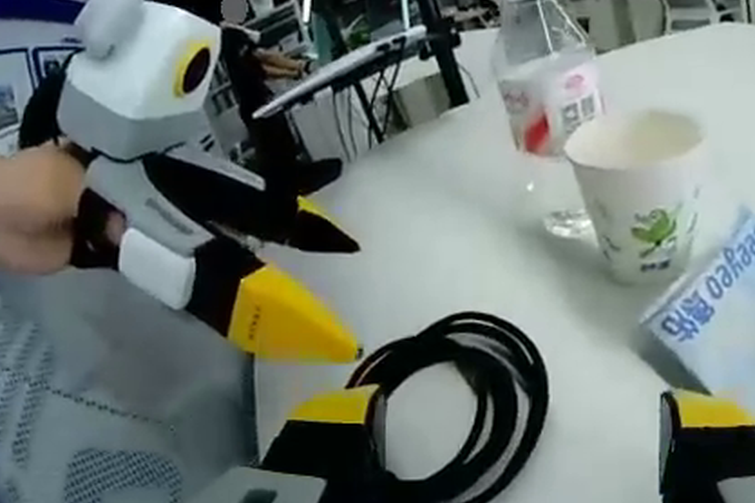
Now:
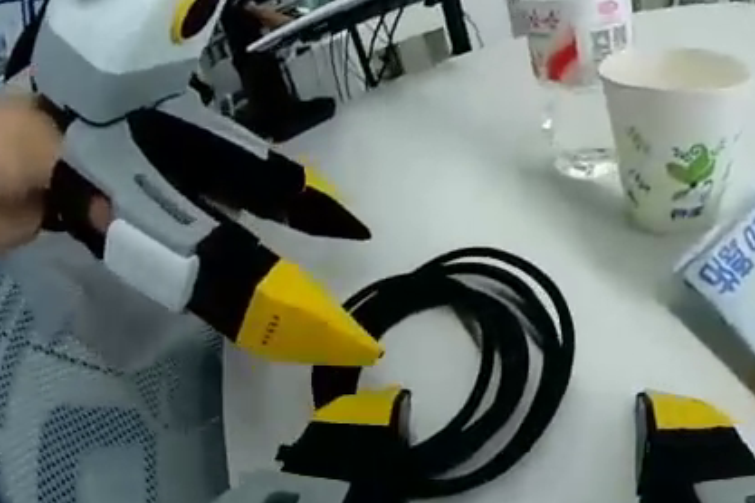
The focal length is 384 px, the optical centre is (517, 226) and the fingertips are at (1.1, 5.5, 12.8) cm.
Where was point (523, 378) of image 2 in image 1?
[513, 419]
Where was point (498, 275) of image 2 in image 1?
[492, 334]
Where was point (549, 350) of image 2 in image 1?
[535, 394]
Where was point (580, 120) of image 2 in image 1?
[557, 185]
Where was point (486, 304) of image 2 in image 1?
[481, 359]
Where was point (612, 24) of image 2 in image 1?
[580, 97]
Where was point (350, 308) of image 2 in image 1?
[369, 362]
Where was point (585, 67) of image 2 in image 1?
[557, 140]
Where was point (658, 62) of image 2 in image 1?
[620, 132]
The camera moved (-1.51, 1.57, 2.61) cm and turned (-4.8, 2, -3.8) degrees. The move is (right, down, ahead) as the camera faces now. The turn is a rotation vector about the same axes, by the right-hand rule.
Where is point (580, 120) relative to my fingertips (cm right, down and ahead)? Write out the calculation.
In image 1: (557, 185)
Lens distortion: too large to triangulate
Estimated depth ≈ 20.5 cm
Right of the camera ≈ 3.5 cm
Down from the camera ≈ -5.9 cm
From the fingertips = (right, down, depth) - fingertips = (3.5, -5.9, 20.5) - (1.1, 5.5, 12.8) = (2.4, -11.4, 7.7) cm
Between the fingers? no
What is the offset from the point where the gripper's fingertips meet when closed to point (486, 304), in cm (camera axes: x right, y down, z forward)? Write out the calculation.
In image 1: (481, 359)
Lens distortion: too large to triangulate
Estimated depth ≈ 16.0 cm
Right of the camera = (x - centre x) · depth / focal length = (486 - 517) · 16.0 / 384 = -1.3 cm
Down from the camera = (y - centre y) · depth / focal length = (304 - 226) · 16.0 / 384 = 3.2 cm
From the fingertips = (right, down, depth) - fingertips = (-1.3, 3.2, 16.0) - (1.1, 5.5, 12.8) = (-2.4, -2.3, 3.2) cm
Between the fingers? no
